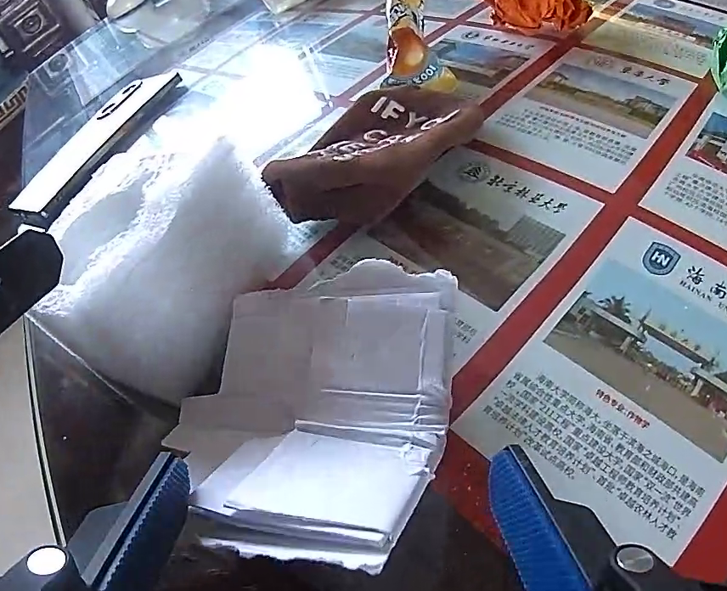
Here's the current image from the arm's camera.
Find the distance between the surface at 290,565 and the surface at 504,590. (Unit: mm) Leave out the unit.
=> 57
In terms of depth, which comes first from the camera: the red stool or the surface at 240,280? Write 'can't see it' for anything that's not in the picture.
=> can't see it
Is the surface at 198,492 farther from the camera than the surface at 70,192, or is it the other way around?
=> surface at 70,192
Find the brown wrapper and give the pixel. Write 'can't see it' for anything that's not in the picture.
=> 381,145
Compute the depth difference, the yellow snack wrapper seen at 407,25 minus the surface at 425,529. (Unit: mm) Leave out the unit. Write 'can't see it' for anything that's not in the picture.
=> 111
